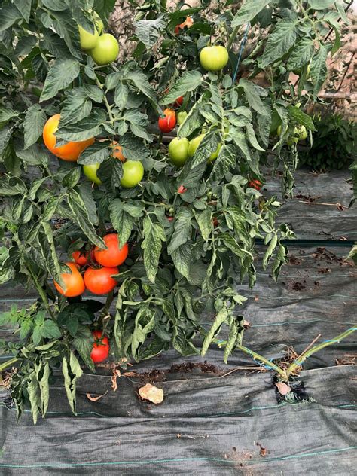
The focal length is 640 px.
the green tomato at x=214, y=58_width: 0.06 m
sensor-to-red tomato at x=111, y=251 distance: 1.41 m
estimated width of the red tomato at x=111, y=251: 0.08 m
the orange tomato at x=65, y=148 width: 0.09 m
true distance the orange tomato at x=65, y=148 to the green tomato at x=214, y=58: 0.35 m
